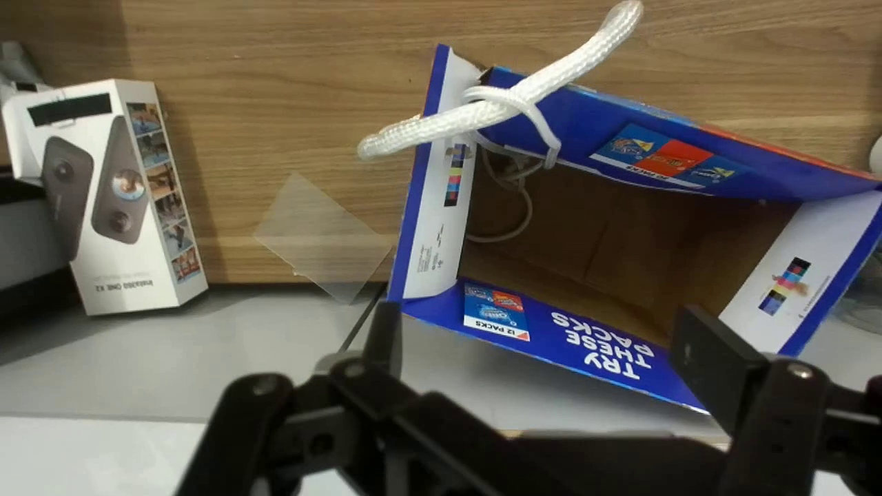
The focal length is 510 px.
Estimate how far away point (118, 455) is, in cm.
32.9
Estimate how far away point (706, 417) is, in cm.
34.3
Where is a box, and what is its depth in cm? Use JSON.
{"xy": [690, 215], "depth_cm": 51.0}
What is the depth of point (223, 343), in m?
0.486
